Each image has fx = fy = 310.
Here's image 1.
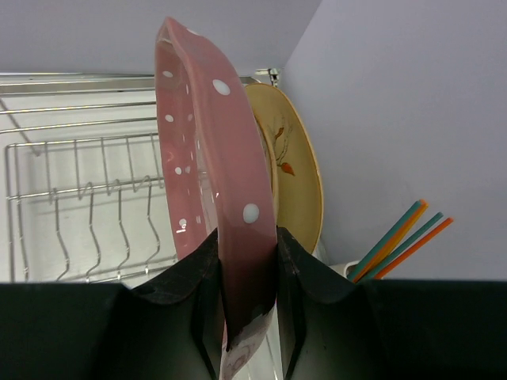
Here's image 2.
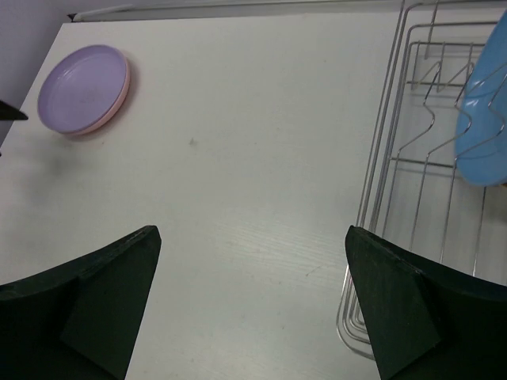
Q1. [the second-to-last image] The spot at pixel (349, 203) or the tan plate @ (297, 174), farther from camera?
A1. Given the spot at pixel (349, 203) and the tan plate @ (297, 174), the farther one from the lens is the spot at pixel (349, 203).

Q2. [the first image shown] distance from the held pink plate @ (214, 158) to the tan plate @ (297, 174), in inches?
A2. Measured point to point, the held pink plate @ (214, 158) and the tan plate @ (297, 174) are 5.7 inches apart.

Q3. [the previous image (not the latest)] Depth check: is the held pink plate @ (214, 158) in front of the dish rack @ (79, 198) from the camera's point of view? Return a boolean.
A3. true

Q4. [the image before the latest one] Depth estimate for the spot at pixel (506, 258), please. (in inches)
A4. The camera sees the spot at pixel (506, 258) at a depth of 9.4 inches.

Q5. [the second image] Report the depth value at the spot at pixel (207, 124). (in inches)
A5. Measured from the camera, the spot at pixel (207, 124) is 20.0 inches away.

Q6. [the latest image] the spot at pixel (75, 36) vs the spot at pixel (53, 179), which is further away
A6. Of the spot at pixel (75, 36) and the spot at pixel (53, 179), the one farther from the camera is the spot at pixel (75, 36).

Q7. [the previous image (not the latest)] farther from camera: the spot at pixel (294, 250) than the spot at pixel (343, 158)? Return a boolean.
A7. false

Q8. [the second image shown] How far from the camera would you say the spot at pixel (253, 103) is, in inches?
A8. Seen from the camera, the spot at pixel (253, 103) lies at a depth of 19.3 inches.

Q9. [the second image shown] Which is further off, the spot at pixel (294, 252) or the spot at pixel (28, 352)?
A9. Ranking the spot at pixel (294, 252) and the spot at pixel (28, 352) by depth, the farther comes out as the spot at pixel (294, 252).

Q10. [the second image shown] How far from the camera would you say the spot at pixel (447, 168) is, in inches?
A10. The spot at pixel (447, 168) sits 14.5 inches from the camera.

